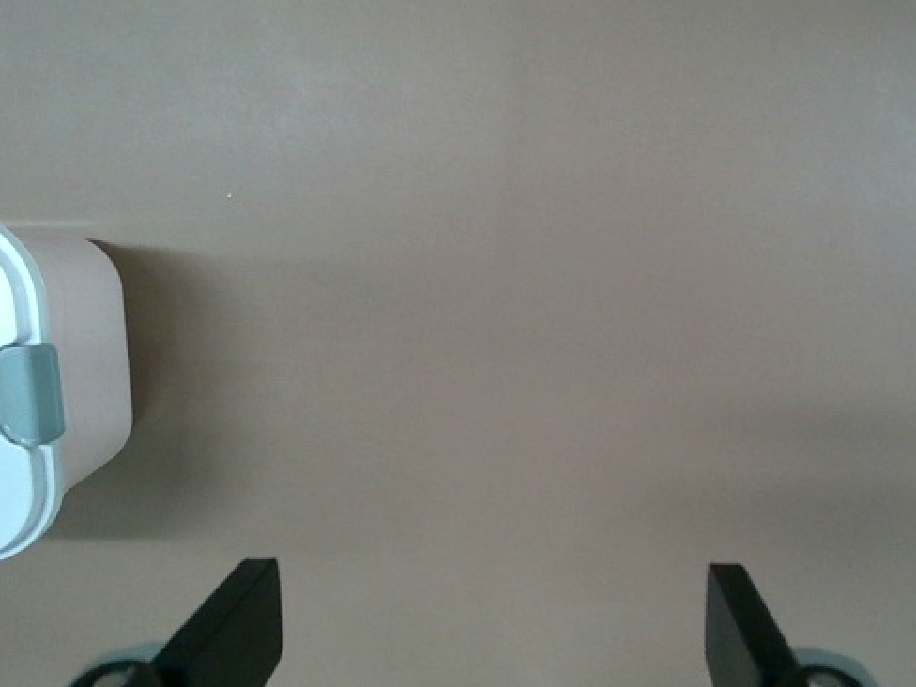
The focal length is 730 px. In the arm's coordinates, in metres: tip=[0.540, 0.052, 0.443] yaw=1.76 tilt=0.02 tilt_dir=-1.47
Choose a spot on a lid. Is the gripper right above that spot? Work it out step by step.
Lid: at (4, 410)
Going straight down, the gripper lands at: (544, 329)
Offset right in the picture ≈ -0.326 m
Offset up in the picture ≈ -0.025 m
Picture right, in the arm's axes = (cos(yaw), sin(yaw)) = (cos(1.76), sin(1.76)) = (-0.188, 0.982)
Picture up, in the arm's axes = (-sin(yaw), cos(yaw)) = (-0.982, -0.188)
Move = offset right × picture right + offset up × picture up = -0.326 × (-0.188, 0.982) + (-0.025) × (-0.982, -0.188) = (0.086, -0.315) m
New position = tip + move = (0.540, 0.052) + (0.086, -0.315) = (0.626, -0.263) m
Length of the move = √(0.086² + (-0.315)²) = 0.327 m
Lined up (within 0.02 m)? 0.327 ≥ 0.02, so no
